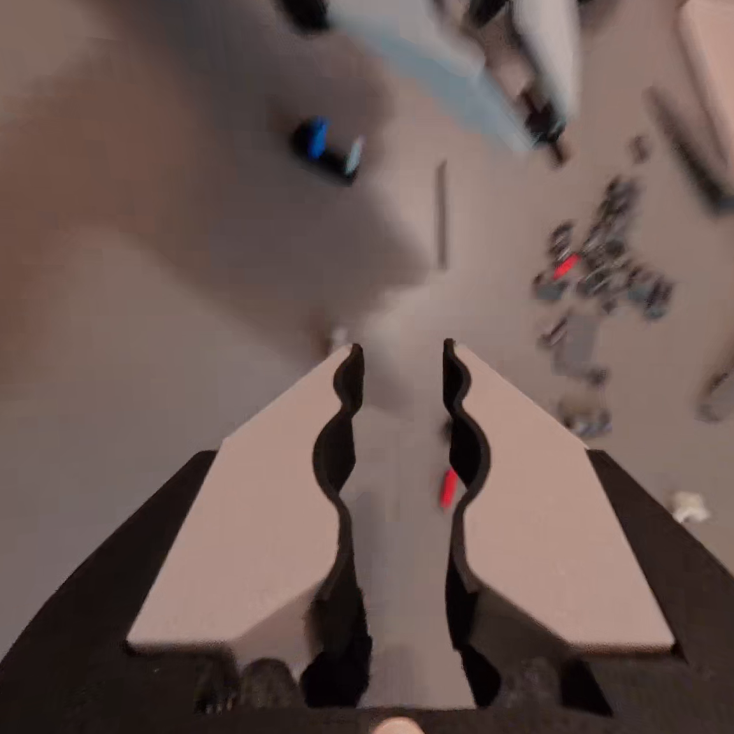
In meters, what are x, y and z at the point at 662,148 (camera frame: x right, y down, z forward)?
(0.171, -0.123, 0.288)

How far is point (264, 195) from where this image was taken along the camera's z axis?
0.757 feet

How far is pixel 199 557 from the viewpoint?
7.4cm

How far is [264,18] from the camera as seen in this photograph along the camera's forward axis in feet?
0.86

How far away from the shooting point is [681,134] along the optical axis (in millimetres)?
283

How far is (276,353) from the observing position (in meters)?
0.21

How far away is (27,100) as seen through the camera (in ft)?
0.73

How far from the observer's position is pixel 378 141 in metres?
0.25

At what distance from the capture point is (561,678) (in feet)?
0.20

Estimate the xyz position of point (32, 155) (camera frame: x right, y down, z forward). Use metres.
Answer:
(-0.128, -0.081, 0.217)

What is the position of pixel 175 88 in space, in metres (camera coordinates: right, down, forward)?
(-0.080, -0.120, 0.240)

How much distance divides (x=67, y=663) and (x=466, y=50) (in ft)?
0.49

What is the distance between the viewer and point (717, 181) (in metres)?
0.27
